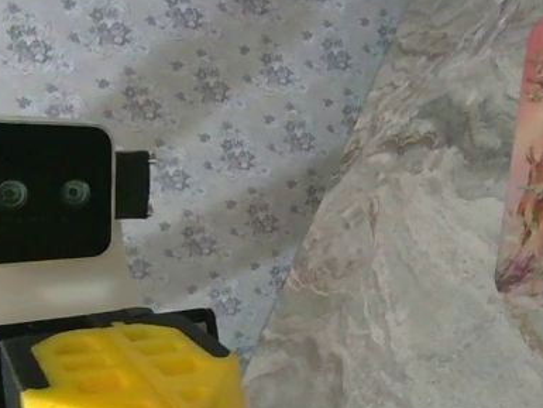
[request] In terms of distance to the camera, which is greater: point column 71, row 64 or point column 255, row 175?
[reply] point column 255, row 175
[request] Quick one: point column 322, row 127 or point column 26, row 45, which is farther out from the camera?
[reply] point column 322, row 127
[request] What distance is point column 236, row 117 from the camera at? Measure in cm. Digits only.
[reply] 68.5
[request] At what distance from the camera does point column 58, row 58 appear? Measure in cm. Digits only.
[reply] 60.1
